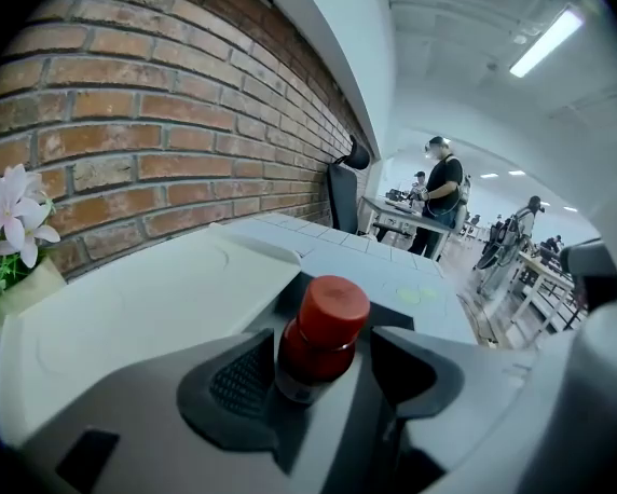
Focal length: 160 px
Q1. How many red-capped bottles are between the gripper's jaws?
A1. Just one.

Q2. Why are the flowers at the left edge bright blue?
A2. They aren't blue; they're pale pinkish white.

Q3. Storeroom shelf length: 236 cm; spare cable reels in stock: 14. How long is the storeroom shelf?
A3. 236 cm.

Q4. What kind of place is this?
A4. It looks like a bright indoor workspace with white desks and a brick wall along one side.

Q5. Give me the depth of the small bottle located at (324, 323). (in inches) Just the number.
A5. 2.9

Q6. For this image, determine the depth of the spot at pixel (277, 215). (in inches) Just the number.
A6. 23.6

